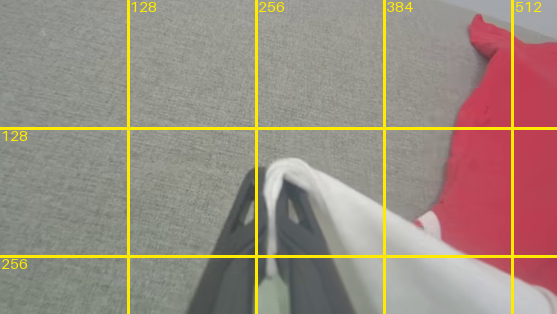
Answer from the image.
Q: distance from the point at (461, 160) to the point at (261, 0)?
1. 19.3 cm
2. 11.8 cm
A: 1. 19.3 cm
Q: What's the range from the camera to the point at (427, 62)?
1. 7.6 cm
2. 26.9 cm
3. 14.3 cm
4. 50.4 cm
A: 2. 26.9 cm
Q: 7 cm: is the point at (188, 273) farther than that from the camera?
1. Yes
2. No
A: 1. Yes
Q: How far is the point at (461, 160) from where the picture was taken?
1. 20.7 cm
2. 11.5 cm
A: 1. 20.7 cm
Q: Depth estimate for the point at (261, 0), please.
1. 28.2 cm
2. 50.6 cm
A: 1. 28.2 cm
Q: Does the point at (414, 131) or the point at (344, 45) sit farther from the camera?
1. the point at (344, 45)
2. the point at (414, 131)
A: 1. the point at (344, 45)
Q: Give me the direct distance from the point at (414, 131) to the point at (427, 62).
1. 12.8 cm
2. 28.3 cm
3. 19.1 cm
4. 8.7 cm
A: 4. 8.7 cm
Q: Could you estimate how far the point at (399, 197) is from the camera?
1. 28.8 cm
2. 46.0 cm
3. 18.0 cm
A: 3. 18.0 cm
